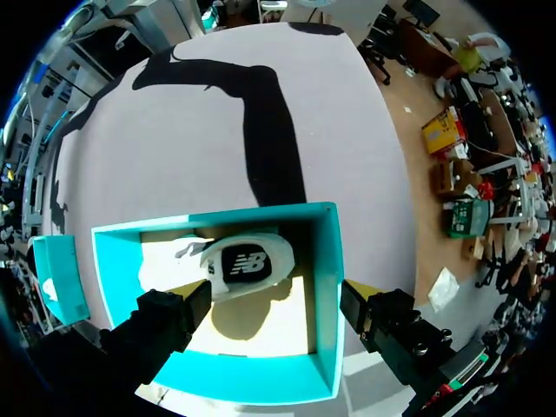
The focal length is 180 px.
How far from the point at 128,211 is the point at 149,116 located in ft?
0.82

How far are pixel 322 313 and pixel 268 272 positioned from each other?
108 mm

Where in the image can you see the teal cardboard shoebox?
[323, 261]

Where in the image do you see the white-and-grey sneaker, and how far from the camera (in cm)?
(244, 266), 26.8 cm

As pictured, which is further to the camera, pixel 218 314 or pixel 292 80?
pixel 292 80

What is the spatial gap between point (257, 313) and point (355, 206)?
0.27 meters

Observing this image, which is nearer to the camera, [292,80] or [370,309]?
[370,309]

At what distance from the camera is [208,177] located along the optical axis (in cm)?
33.1

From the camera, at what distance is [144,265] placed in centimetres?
26.0

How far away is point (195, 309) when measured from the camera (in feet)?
0.26

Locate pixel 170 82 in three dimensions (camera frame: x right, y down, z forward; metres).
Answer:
(-0.297, -0.367, 0.354)

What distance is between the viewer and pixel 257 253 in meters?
0.27

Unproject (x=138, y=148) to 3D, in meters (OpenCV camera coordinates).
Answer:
(-0.342, -0.158, 0.341)

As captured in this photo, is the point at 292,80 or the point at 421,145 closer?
the point at 292,80

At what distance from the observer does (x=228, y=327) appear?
0.30 m

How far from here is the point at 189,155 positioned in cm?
33.5

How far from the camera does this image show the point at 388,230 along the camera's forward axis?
0.32 m

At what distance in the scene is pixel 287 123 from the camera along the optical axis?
0.34m

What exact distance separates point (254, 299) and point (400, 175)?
0.39m
